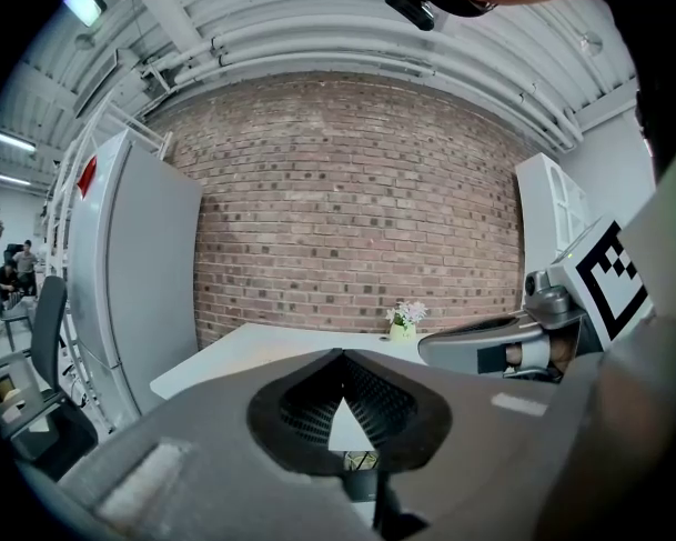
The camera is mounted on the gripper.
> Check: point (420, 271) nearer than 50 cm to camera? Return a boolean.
False
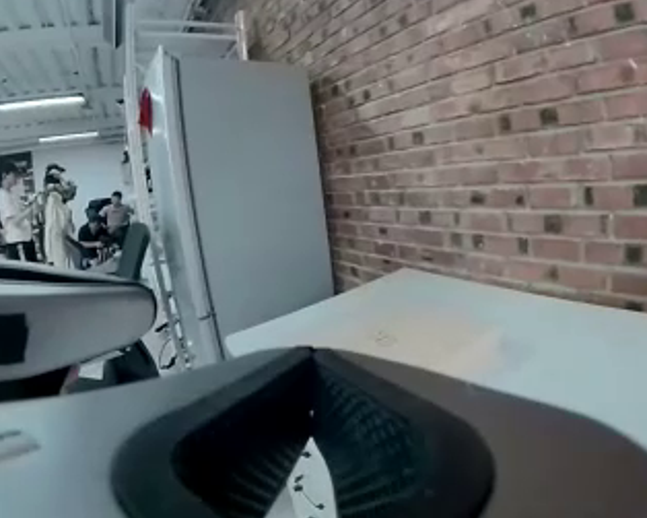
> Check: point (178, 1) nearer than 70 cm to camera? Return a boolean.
False
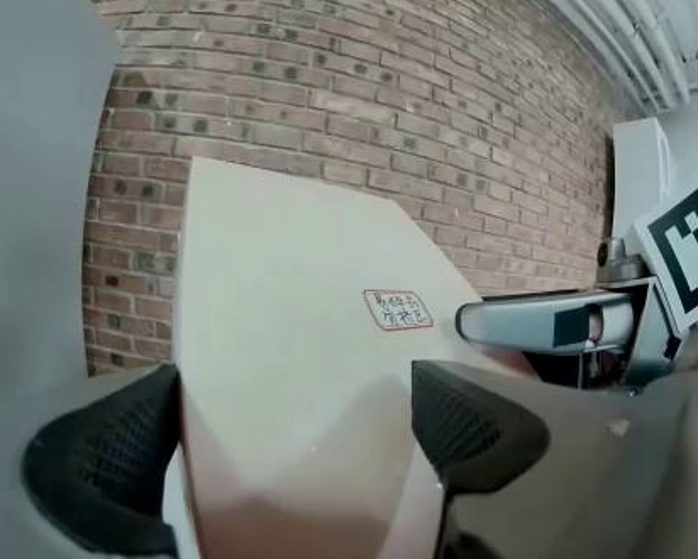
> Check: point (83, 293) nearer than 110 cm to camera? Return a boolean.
True
